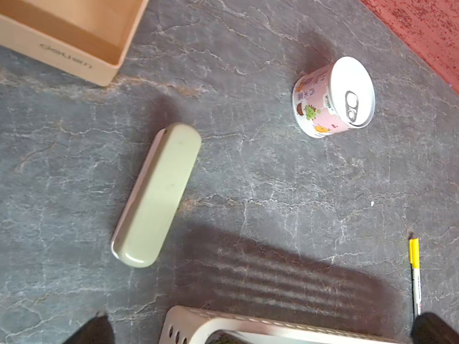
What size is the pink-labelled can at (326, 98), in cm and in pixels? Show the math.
Real span: about 9.4 cm
Endpoints: (293, 106), (373, 87)
Span in the image = sqrt((373 - 293)^2 + (106 - 87)^2) = 82 px
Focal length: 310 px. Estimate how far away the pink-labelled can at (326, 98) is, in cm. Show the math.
Depth = focal length * real span / span in the image = 310 * 9.4 / 82 = 35.5 cm
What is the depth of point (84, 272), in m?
0.228
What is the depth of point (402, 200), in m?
0.481
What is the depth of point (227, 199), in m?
0.305
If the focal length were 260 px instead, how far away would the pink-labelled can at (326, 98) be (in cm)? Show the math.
Depth = focal length * real span / span in the image = 260 * 9.4 / 82 = 29.8 cm
